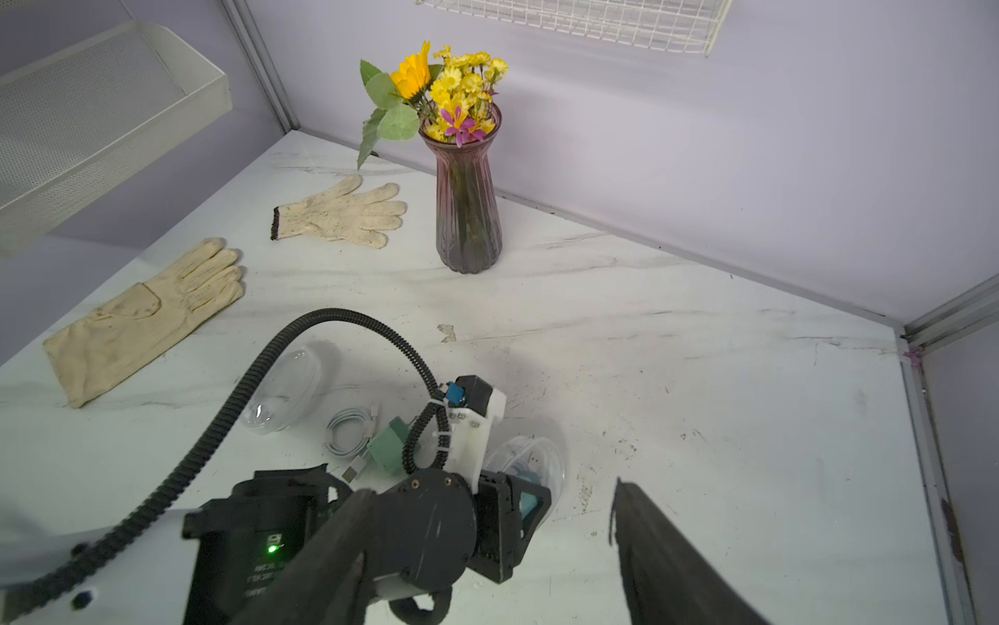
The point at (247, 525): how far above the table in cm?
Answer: 21.1
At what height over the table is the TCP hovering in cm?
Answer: 32.8
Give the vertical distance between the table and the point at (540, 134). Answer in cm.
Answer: 11.0
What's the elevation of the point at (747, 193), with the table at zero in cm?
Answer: 10.7
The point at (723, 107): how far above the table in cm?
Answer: 20.2
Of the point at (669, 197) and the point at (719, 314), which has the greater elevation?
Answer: point at (669, 197)
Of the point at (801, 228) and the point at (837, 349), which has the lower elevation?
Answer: point at (837, 349)
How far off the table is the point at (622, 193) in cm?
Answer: 5.3
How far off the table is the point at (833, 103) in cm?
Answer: 23.0
